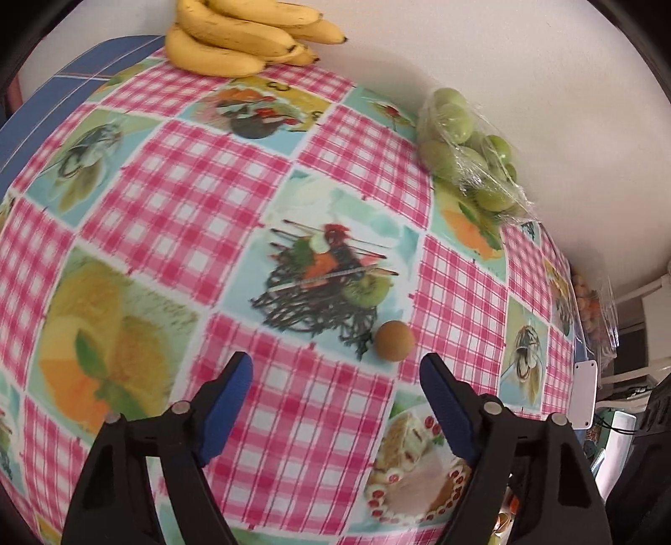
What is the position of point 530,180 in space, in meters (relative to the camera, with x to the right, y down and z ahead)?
(0.313, -0.172, 0.295)

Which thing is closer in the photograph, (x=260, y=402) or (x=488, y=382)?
(x=260, y=402)

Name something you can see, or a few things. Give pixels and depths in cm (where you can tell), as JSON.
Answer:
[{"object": "green fruit pack", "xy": [469, 146]}, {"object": "bananas", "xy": [238, 37]}, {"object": "small brown fruit", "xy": [394, 340], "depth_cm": 15.1}, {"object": "checked tablecloth", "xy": [335, 424], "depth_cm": 14.3}]

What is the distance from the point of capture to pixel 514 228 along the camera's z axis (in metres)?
0.30

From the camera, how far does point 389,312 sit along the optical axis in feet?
0.58

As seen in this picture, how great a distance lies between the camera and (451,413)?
7.6 centimetres

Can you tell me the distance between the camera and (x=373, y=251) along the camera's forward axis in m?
0.19

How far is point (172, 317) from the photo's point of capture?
127 mm

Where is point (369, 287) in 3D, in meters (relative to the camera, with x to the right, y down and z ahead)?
(0.024, -0.001, 0.178)

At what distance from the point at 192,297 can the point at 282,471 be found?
0.384ft

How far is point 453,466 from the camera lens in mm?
160

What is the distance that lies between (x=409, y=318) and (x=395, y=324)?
32 millimetres

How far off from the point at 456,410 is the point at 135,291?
0.567 ft

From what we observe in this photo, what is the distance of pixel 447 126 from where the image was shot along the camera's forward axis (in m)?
0.19

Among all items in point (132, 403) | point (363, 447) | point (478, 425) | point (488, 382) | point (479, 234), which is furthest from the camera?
point (479, 234)

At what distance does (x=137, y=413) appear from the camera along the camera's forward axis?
4.03 inches

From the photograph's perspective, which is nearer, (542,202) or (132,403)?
(132,403)

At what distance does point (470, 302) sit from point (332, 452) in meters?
0.17
